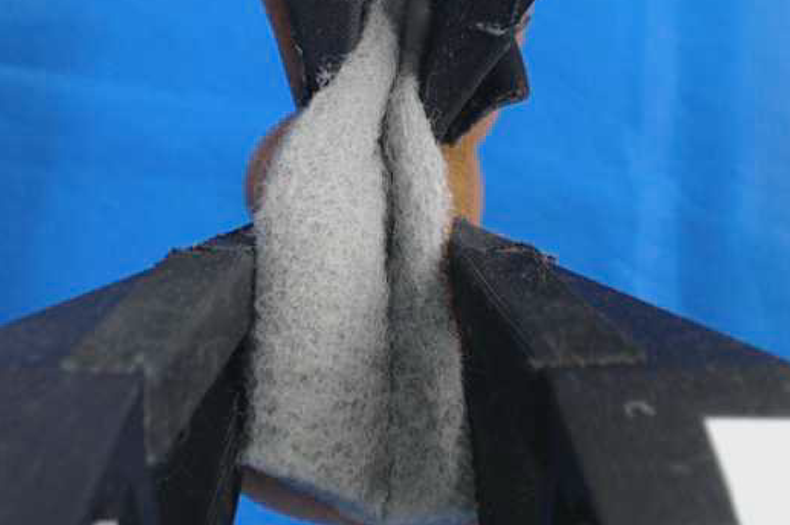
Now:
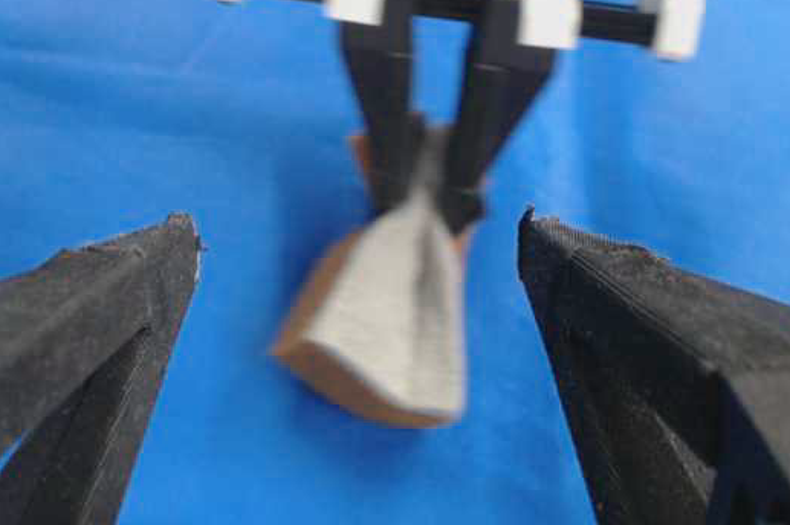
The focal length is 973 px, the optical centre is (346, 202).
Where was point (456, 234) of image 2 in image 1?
moved
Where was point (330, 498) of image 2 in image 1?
out of view
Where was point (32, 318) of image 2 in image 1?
on the gripper
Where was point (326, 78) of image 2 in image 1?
hidden
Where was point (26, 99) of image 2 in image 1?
[9, 131]
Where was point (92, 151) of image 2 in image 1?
[89, 203]
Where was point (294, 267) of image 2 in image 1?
hidden
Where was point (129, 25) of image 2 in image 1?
[132, 27]
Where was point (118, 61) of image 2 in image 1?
[119, 79]
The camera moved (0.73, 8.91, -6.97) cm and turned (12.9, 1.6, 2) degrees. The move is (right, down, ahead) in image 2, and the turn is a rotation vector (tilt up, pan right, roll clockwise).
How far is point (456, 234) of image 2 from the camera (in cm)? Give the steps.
Same point in image 1: it moved, so can't triangulate
Depth ≈ 30.2 cm
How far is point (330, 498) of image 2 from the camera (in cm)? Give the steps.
Same point in image 1: out of view, so can't triangulate
Depth ≈ 30.4 cm
